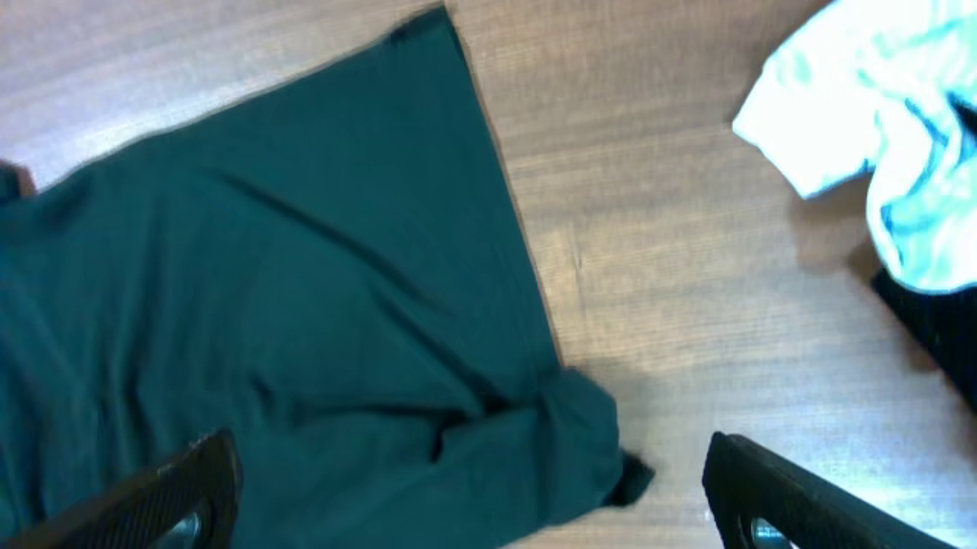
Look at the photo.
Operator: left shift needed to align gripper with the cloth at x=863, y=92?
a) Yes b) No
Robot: b
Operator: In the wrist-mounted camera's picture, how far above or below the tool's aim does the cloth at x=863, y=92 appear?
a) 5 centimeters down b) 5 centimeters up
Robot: b
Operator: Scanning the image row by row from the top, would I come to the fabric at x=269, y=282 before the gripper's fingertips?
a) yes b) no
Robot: a
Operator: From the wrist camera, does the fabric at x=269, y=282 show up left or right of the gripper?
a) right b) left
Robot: b
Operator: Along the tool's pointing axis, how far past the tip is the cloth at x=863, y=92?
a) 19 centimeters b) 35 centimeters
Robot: a
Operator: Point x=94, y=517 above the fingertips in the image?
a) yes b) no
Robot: b
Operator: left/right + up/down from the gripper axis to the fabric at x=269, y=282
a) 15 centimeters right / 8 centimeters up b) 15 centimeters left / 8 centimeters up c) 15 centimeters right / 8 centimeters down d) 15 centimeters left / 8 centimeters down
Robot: d
